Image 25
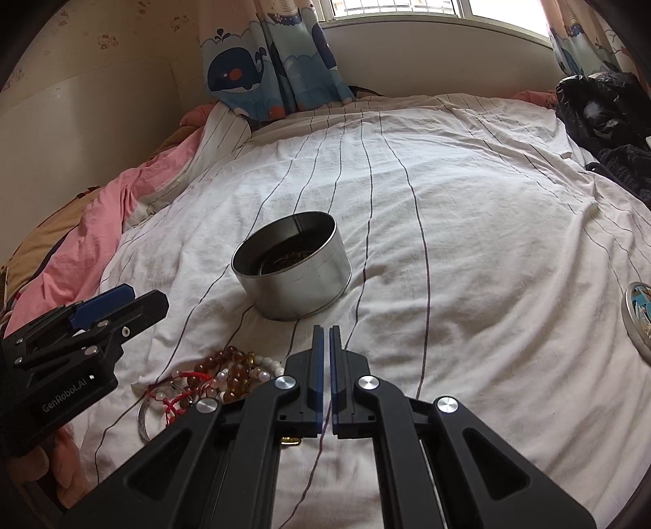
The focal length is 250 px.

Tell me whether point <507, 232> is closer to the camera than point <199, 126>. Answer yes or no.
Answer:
Yes
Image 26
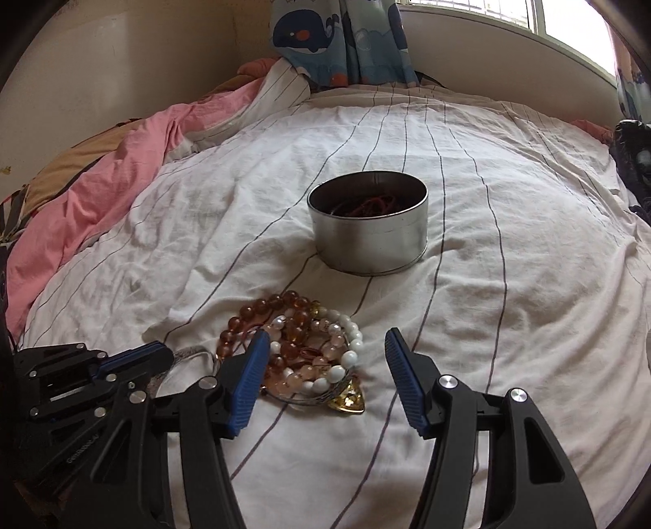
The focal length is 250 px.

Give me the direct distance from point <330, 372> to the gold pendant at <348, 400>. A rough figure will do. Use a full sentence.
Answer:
Between point <330, 372> and the gold pendant at <348, 400>, the distance is 2 centimeters.
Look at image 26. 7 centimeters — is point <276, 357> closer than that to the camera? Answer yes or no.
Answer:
No
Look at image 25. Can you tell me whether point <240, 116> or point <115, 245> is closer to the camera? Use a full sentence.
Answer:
In the depth comparison of point <240, 116> and point <115, 245>, the closer one is point <115, 245>.
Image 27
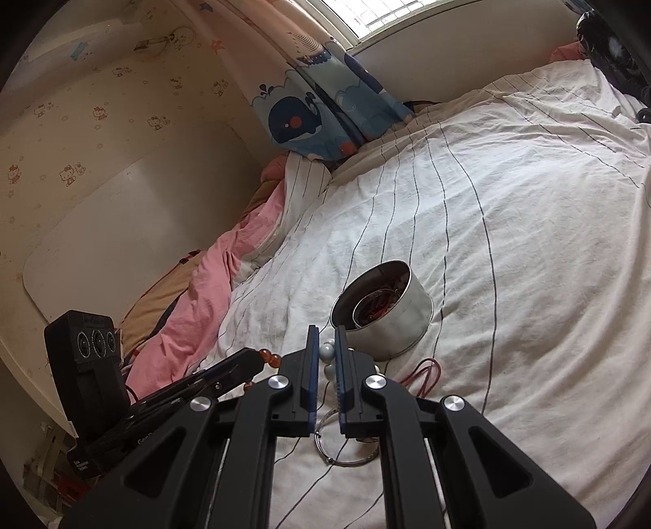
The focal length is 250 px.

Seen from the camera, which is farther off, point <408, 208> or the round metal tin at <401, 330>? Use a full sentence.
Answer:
As for point <408, 208> and the round metal tin at <401, 330>, the farther away is point <408, 208>.
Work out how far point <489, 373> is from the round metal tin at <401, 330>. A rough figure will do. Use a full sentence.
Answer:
A straight line from point <489, 373> to the round metal tin at <401, 330> would be 9 centimeters long.
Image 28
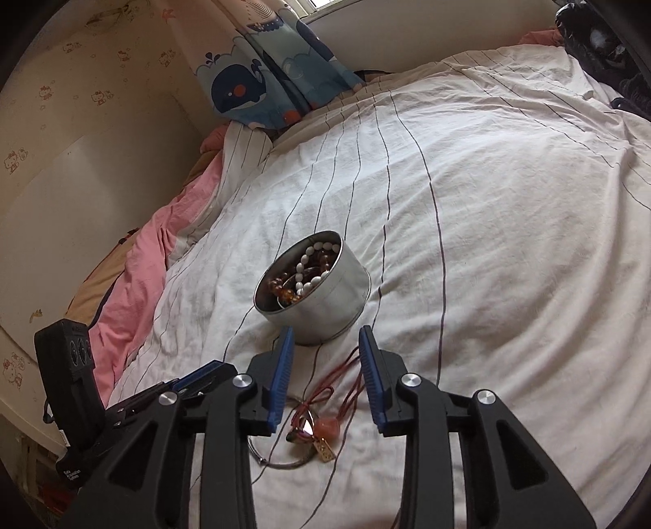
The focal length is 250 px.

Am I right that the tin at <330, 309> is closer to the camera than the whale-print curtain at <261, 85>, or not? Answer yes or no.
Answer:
Yes
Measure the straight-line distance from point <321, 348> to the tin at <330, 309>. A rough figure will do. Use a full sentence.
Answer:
Taking depth into account, point <321, 348> and the tin at <330, 309> are 4 centimeters apart.
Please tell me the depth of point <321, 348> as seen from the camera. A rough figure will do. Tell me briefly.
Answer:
The depth of point <321, 348> is 20 centimeters.
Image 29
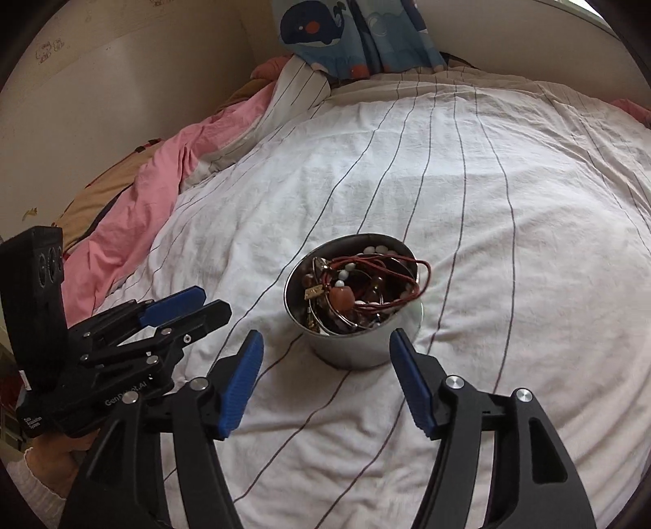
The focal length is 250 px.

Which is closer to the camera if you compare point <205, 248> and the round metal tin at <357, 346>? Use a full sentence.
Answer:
Of the round metal tin at <357, 346> and point <205, 248>, the one nearer the lens is the round metal tin at <357, 346>.
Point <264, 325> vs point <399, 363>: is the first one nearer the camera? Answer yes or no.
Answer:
No
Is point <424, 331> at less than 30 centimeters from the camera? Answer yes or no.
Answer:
Yes
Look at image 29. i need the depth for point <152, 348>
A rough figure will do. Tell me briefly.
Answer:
Looking through the camera, point <152, 348> is about 10 centimeters away.
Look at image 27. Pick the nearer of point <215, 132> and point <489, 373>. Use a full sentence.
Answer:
Of point <215, 132> and point <489, 373>, nearest the camera position is point <489, 373>.
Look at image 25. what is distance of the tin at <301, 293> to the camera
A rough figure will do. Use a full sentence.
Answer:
The camera sees the tin at <301, 293> at a depth of 19 centimeters.
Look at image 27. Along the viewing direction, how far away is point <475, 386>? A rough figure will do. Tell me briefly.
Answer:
Point <475, 386> is at a depth of 15 centimeters.
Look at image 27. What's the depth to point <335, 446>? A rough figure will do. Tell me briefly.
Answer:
From the lens, point <335, 446> is about 18 centimeters away.
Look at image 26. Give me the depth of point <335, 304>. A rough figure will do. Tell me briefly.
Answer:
Point <335, 304> appears at a camera distance of 17 centimeters.
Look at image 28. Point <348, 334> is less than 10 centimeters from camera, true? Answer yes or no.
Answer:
No
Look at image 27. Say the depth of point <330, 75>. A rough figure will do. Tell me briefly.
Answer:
The depth at point <330, 75> is 74 centimeters.
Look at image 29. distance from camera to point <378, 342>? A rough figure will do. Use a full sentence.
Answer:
By my estimate, point <378, 342> is 15 centimeters from the camera.
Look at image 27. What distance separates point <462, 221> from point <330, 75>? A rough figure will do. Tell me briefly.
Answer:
The Euclidean distance from point <462, 221> to point <330, 75> measures 85 centimeters.
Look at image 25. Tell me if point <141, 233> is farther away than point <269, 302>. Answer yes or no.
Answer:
Yes
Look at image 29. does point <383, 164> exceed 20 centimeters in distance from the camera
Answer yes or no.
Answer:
Yes
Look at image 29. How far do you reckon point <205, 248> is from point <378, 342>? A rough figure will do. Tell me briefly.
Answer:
From point <205, 248> to point <378, 342> it is 26 centimeters.
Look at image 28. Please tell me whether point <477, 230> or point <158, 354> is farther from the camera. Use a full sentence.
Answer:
Out of point <477, 230> and point <158, 354>, the one further from the camera is point <158, 354>.
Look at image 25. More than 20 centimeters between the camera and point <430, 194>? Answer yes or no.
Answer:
Yes
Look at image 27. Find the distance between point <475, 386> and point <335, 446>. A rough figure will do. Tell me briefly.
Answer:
The straight-line distance between point <475, 386> and point <335, 446> is 13 centimeters.
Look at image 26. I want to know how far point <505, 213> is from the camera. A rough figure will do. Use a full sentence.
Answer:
Seen from the camera, point <505, 213> lies at a depth of 21 centimeters.
